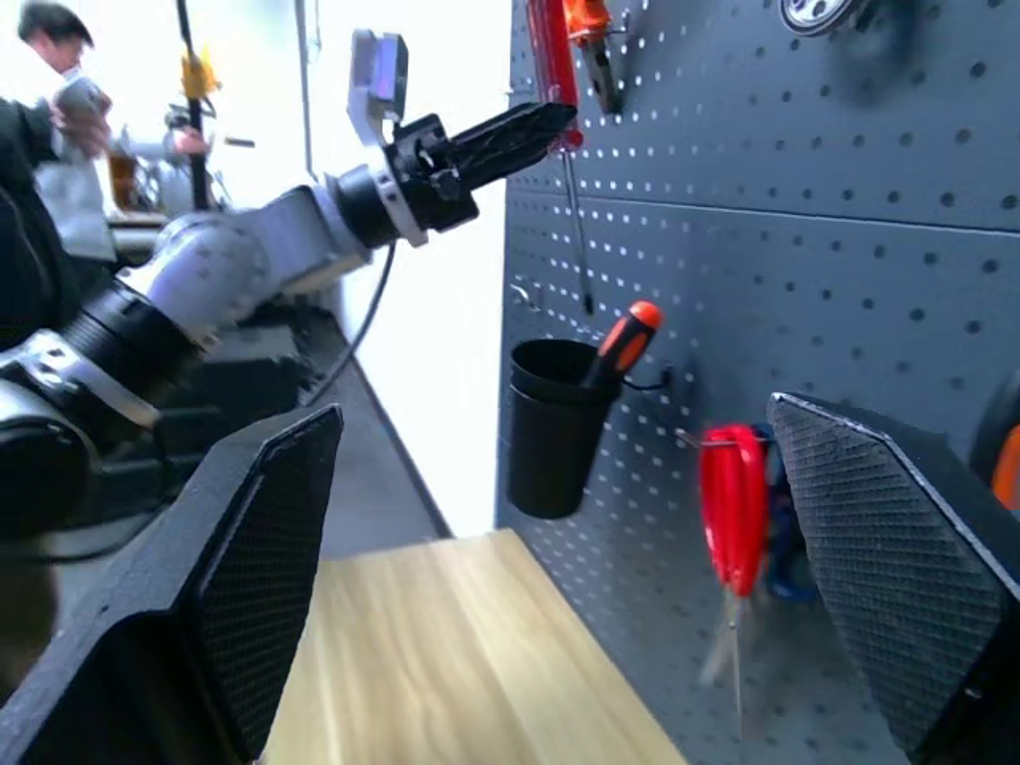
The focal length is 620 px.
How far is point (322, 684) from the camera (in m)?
0.510
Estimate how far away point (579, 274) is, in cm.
54.8
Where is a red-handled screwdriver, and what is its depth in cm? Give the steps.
Pixel: (625, 343)
Edge pixels: (595, 386), (653, 305)
Size in pixels = √((653 - 595)² + (386 - 305)²) = 100 px
Real size ≈ 6.2 cm
Distance from the camera = focal length × real size / size in pixels = 620 × 6.2 / 100 = 38.4 cm
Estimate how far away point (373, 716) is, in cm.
48.0
